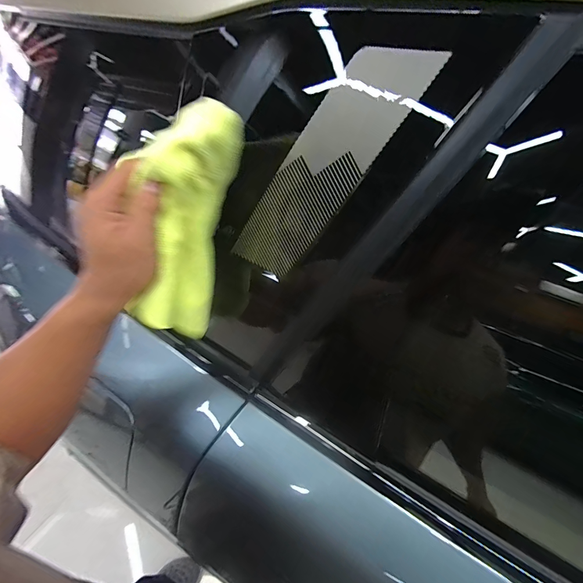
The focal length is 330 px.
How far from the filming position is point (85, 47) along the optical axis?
2.729ft

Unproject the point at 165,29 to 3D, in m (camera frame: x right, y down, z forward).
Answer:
(-0.130, -0.270, 0.349)

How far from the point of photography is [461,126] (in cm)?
22.2

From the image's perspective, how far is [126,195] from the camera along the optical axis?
25.6 cm

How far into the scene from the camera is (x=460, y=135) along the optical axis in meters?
0.22

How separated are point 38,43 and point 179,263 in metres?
0.81

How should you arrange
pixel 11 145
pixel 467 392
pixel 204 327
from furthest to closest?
pixel 11 145, pixel 467 392, pixel 204 327

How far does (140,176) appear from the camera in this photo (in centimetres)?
25.5

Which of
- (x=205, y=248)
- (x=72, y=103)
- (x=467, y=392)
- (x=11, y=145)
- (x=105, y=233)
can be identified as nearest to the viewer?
(x=105, y=233)

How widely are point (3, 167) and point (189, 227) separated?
0.78 metres

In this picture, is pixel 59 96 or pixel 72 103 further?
pixel 72 103

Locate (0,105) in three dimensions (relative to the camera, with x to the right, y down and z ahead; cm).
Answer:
(-58.4, -37.3, 67.4)

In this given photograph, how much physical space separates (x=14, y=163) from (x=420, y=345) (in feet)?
3.31

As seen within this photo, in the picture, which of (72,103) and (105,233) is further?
(72,103)

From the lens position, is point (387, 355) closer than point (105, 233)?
No

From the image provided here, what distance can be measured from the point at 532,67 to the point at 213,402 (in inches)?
21.02

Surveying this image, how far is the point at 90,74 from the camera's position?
100.1 centimetres

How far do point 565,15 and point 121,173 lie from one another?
0.978ft

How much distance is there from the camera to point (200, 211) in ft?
0.91

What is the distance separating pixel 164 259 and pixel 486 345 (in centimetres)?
60.3

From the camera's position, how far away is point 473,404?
62.2cm

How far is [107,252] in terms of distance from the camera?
10.22 inches

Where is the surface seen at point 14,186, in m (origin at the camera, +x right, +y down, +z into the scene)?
(-0.682, -0.258, 0.818)
